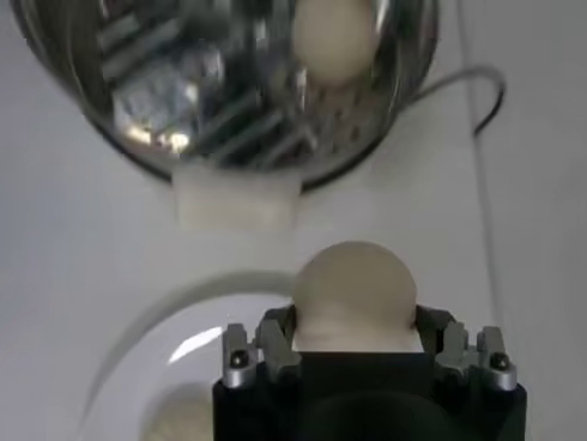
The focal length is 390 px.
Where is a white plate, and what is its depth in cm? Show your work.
Position in the image: (171, 362)
Opposite edges: (155, 327), (194, 384)
Apparent size = sqrt((194 - 155)**2 + (384 - 327)**2) = 69 px
Actual size ~ 7.7 cm
Distance = focal length * actual size / apparent size = 390 * 7.7 / 69 = 43.5 cm
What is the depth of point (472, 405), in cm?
13.8
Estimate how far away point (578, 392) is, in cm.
42.0
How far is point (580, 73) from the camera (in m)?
0.517
